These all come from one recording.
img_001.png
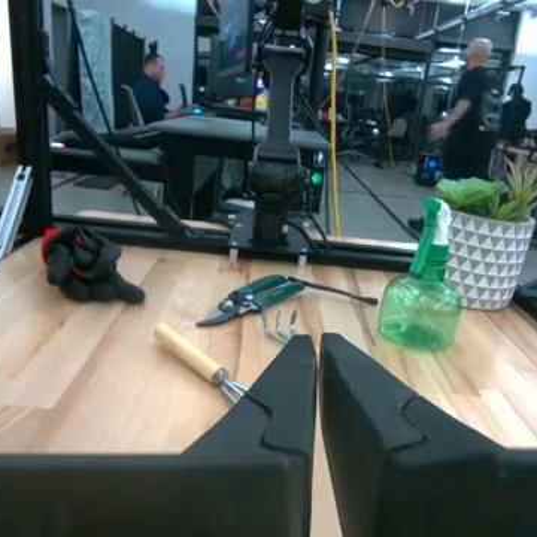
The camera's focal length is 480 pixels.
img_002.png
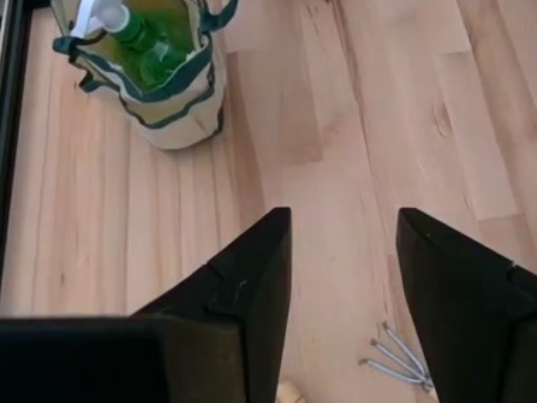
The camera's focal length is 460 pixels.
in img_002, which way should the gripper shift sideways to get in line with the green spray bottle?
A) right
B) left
B

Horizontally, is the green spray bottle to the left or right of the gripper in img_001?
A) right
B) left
A

